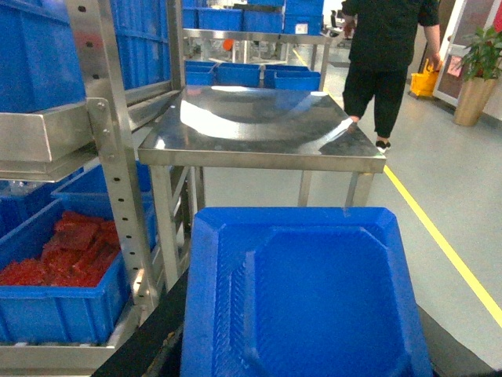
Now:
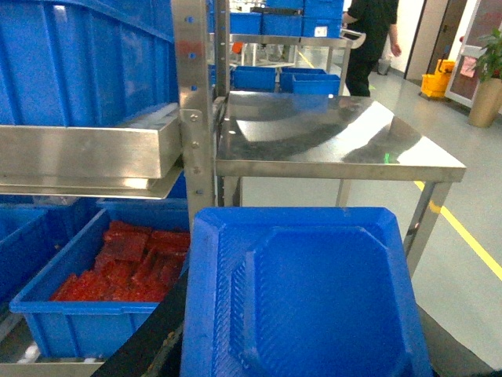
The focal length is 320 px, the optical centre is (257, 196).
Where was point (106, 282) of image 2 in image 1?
[46, 269]
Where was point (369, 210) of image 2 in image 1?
on the gripper
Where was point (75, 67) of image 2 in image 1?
out of view
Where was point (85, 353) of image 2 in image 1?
[17, 338]
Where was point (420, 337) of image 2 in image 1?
on the gripper
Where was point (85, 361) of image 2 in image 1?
[16, 345]
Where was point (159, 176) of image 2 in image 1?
[51, 159]
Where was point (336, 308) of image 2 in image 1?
on the gripper
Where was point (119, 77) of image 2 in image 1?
[22, 65]
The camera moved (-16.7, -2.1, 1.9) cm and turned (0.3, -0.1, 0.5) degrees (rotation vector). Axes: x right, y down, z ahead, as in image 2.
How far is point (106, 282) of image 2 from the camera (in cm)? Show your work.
Same point in image 1: (46, 269)
Lens distortion: small
With the camera's turn undone = (46, 269) rotated by (-0.3, 0.1, -0.5) degrees = (47, 273)
Parallax in x = 47 - 106 = -59 px
Pixels from centre = 47 - 257 = -210 px
Depth = (focal length * move right - pixels from centre * move ahead) / parallax = (320 * (-16.7) - (-210) * 1.9) / (-59) = (-5344 - (-399)) / (-59) = -4945 / (-59) = 83.8 cm
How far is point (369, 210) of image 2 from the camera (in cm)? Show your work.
Same point in image 1: it moves with the camera, so can't triangulate
Depth by eye ≈ 6.7 cm
